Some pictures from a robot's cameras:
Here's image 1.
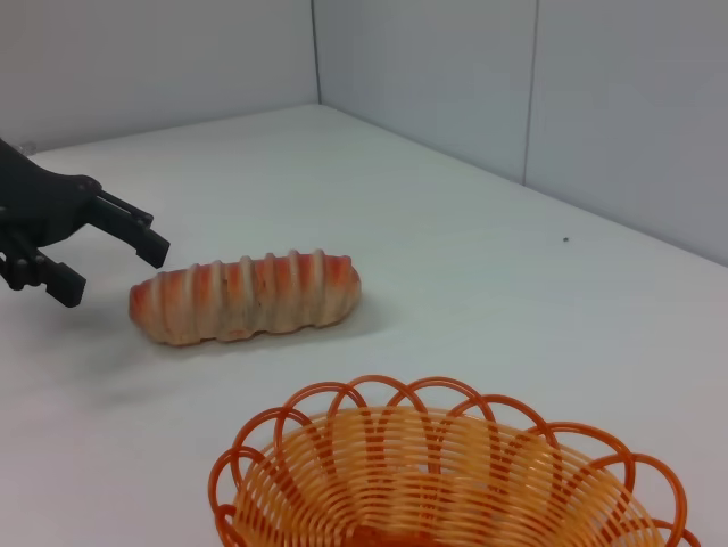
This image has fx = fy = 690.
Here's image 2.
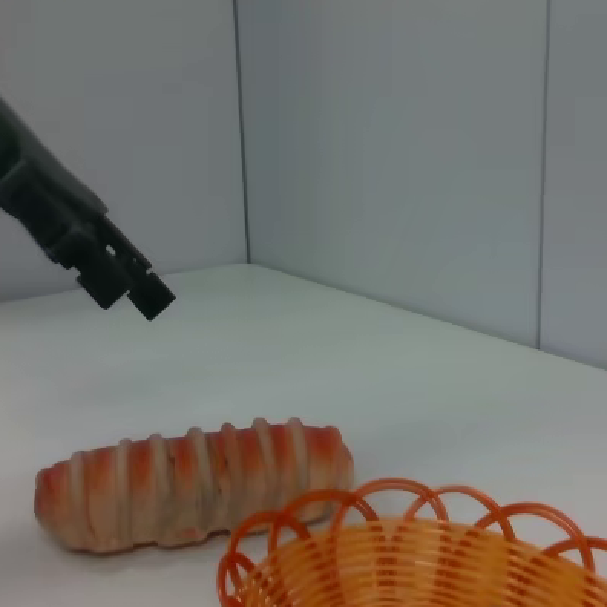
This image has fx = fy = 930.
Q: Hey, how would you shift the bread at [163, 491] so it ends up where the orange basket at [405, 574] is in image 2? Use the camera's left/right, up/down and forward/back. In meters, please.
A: right: 0.097, down: 0.017 and back: 0.057
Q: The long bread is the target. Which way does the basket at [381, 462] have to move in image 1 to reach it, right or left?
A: left
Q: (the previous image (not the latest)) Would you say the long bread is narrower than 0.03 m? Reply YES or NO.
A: NO
